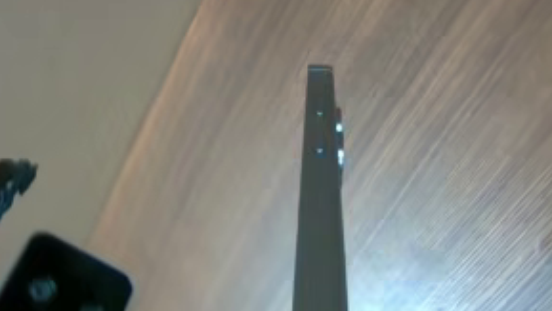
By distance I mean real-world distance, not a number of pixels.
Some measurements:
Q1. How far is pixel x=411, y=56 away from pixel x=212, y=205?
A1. about 248 mm

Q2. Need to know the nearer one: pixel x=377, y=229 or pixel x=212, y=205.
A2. pixel x=377, y=229

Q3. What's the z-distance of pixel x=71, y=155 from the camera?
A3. about 648 mm

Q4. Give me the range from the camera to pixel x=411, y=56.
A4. about 453 mm

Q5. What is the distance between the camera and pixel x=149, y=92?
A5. about 652 mm

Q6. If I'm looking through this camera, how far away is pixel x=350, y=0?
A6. about 488 mm

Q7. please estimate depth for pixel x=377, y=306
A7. about 474 mm

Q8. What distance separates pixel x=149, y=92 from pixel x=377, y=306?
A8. about 328 mm

